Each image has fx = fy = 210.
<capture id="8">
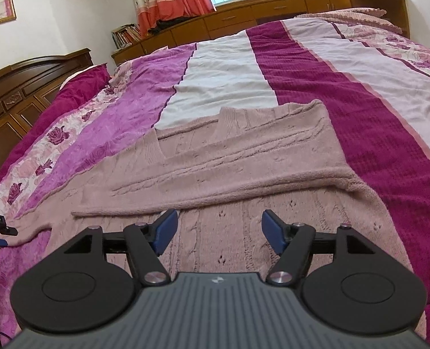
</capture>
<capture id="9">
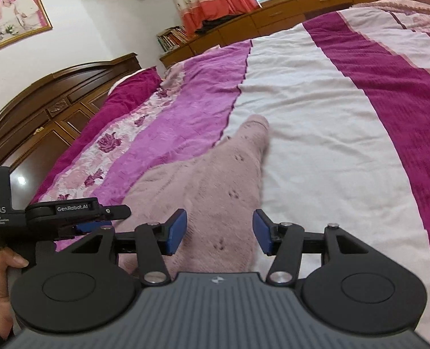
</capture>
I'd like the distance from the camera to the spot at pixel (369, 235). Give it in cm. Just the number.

14

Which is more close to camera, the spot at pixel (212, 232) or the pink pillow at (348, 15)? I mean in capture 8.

spot at pixel (212, 232)

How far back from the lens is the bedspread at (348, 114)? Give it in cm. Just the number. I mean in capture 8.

28

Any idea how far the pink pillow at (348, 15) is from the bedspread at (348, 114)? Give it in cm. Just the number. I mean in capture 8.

89

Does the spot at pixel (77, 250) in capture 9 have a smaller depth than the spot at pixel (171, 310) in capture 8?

nope

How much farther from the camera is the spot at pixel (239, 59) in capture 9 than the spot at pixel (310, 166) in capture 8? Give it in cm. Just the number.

61

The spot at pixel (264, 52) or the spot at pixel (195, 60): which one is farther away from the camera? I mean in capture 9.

spot at pixel (195, 60)

